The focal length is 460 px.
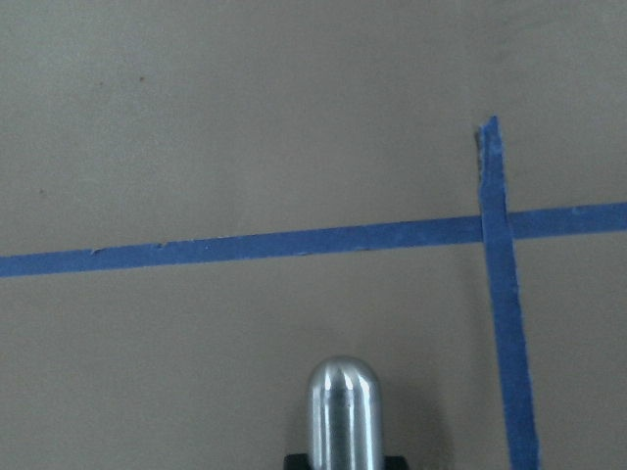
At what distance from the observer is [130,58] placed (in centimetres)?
20.9

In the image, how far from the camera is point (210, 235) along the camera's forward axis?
188 millimetres

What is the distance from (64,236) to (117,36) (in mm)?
96

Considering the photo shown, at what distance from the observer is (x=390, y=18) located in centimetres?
18.2

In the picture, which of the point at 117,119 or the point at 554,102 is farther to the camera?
the point at 117,119

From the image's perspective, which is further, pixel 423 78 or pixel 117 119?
pixel 117 119

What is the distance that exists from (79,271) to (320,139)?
0.395 ft

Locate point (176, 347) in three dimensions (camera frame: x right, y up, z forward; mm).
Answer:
(-56, -44, 185)

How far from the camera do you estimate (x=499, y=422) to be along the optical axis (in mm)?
154

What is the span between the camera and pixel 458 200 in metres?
0.167

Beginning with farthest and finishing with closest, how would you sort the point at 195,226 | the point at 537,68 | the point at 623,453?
the point at 195,226 → the point at 537,68 → the point at 623,453

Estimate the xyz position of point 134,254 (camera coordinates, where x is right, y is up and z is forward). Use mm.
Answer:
(-77, -7, 195)

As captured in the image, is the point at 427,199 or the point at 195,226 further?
the point at 195,226

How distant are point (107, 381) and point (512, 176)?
0.590 ft

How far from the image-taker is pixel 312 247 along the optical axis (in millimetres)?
177

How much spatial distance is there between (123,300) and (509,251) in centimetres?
15.5

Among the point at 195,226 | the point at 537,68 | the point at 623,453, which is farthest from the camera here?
the point at 195,226

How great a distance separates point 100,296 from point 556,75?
0.660ft

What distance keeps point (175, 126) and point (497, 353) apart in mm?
157

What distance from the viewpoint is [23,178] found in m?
0.215

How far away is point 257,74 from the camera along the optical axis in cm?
19.3

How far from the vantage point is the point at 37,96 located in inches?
8.62

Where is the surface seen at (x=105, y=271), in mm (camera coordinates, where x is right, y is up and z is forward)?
(-90, -15, 198)
